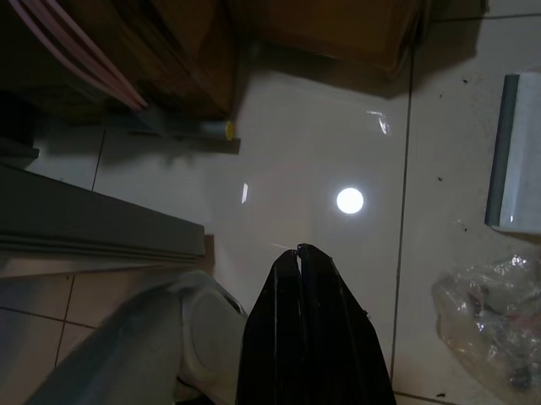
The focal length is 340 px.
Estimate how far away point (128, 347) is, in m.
0.226
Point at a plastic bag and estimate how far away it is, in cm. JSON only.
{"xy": [487, 304], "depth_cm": 45.7}
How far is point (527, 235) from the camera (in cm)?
48.2
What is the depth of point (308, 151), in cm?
59.5
